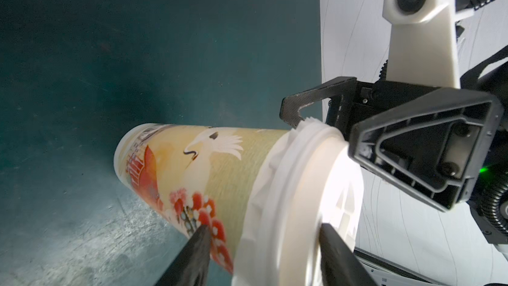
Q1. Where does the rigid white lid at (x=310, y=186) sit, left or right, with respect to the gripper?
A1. right

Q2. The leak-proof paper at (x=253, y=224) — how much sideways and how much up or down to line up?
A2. 0.004 meters left, 0.021 meters up

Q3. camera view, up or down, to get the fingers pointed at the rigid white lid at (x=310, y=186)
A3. up

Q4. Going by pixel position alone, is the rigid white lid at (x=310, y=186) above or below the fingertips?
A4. above

